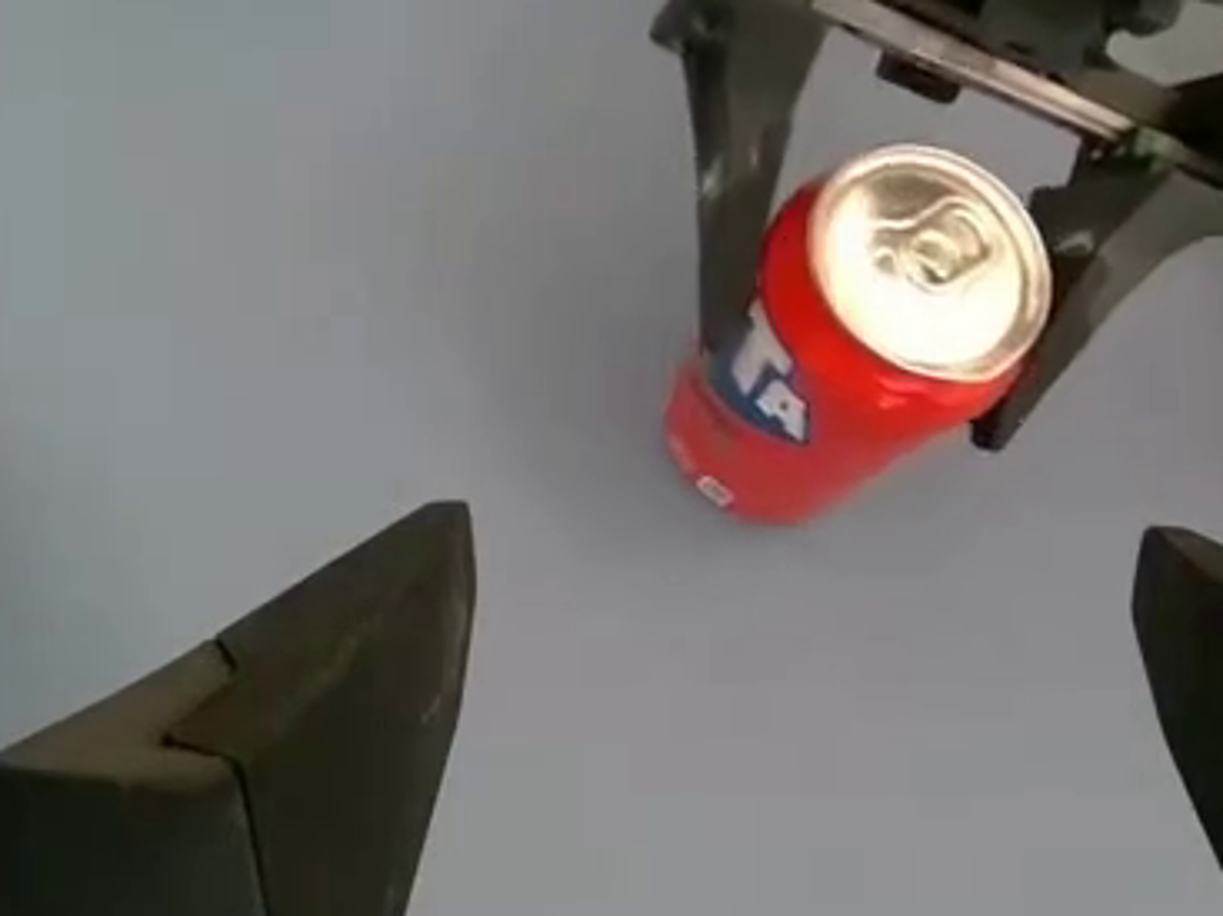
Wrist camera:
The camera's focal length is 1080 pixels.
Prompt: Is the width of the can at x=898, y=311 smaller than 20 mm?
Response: no

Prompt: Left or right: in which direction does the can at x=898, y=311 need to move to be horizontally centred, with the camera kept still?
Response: left

